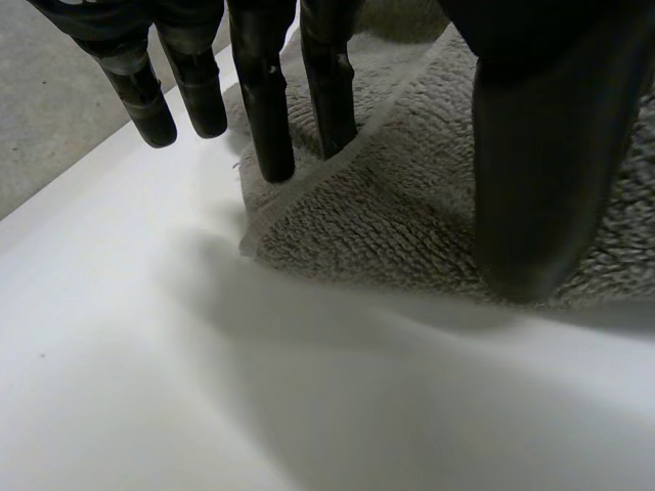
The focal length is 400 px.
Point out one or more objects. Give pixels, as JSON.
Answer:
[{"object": "towel", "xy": [409, 204]}]

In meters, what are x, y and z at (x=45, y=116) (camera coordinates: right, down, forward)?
(-0.343, -0.161, 0.482)

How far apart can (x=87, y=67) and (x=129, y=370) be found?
19.12 inches

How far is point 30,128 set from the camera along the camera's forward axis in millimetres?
475

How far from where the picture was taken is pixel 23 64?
45.8 cm

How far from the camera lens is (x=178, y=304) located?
0.607 feet

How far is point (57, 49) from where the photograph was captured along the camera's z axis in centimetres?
47.5

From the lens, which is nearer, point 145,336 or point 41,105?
point 145,336

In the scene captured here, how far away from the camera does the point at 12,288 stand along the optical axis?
0.292m

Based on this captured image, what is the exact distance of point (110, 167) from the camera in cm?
40.8

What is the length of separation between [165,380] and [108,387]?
31 mm

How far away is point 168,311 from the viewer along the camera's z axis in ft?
0.605

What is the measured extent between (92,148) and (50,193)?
98 mm

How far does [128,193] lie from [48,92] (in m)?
0.278

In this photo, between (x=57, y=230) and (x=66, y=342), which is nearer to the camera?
(x=66, y=342)

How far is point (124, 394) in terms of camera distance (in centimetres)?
16.0

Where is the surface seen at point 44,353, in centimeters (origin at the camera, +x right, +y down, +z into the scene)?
(-14.9, 5.5, 20.8)

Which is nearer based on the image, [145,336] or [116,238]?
[145,336]
